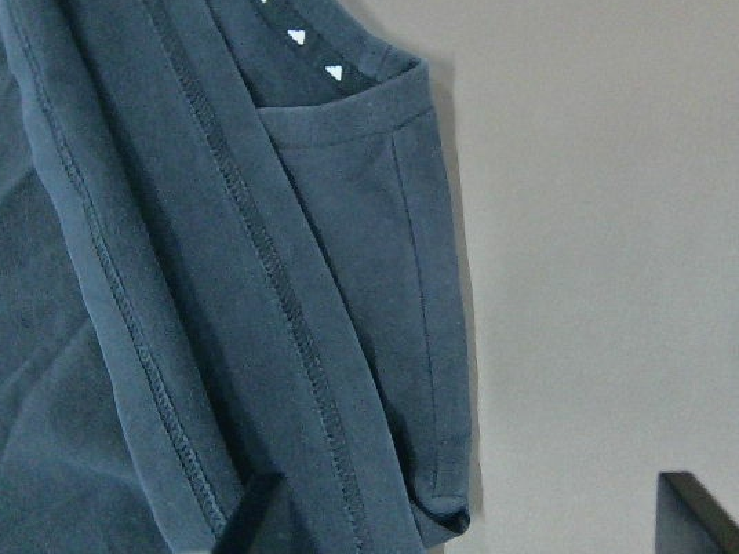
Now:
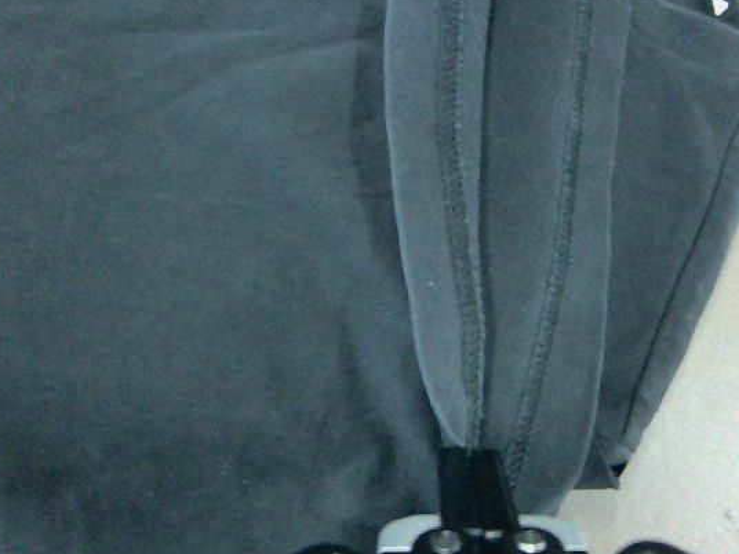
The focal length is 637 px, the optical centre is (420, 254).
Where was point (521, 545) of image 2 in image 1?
on the gripper
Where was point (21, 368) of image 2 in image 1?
out of view
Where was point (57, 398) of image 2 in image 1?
out of view
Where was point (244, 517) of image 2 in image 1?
out of view
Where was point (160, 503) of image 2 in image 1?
out of view
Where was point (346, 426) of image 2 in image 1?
out of view
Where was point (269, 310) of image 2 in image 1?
out of view
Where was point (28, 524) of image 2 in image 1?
out of view
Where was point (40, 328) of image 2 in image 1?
out of view
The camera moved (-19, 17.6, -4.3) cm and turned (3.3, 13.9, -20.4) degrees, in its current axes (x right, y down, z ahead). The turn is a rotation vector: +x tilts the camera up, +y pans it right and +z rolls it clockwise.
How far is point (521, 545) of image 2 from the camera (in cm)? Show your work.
Same point in image 1: it moves with the camera, so can't triangulate
Depth by eye ≈ 10.8 cm
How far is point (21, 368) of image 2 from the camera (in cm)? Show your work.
Same point in image 1: out of view, so can't triangulate
Depth by eye ≈ 17.2 cm
